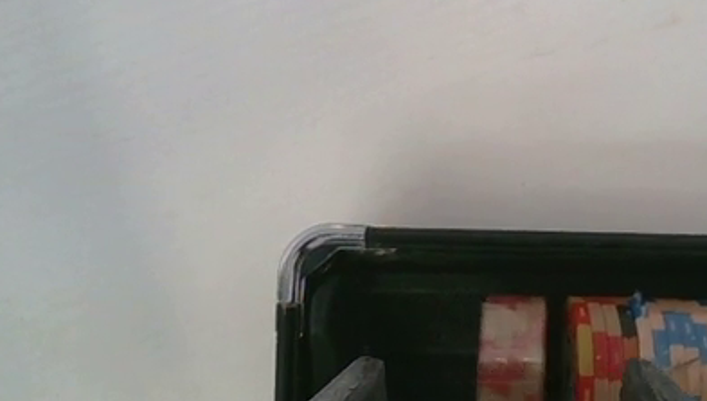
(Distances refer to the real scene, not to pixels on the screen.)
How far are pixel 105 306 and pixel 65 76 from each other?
6.6 cm

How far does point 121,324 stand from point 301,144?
6.9 cm

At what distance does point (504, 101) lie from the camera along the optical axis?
0.221m

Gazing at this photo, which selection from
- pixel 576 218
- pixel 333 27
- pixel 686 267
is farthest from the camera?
pixel 333 27

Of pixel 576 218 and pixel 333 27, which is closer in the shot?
pixel 576 218

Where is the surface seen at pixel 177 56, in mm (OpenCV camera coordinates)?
(-47, -40, 237)

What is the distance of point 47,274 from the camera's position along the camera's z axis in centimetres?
22.9

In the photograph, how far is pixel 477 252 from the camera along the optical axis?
0.585 feet

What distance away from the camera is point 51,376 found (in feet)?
0.733

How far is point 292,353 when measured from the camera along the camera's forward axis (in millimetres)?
176

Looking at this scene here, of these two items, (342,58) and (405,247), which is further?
(342,58)

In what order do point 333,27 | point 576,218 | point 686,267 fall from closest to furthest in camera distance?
point 686,267 < point 576,218 < point 333,27

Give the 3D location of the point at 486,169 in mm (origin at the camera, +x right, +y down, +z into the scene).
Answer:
(38, -9, 218)

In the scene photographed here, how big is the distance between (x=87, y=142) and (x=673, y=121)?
0.164m

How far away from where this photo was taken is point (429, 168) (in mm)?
220

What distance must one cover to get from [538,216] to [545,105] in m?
0.032

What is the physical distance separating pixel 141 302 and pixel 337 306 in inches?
2.73

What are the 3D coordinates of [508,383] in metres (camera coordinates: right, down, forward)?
(0.033, 0.039, 0.162)

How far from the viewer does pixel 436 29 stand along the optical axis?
228 millimetres

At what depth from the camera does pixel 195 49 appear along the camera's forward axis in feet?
0.777

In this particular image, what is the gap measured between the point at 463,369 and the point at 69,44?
14.5cm

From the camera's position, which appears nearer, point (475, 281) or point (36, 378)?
point (475, 281)

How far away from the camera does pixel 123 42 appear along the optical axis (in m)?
0.240
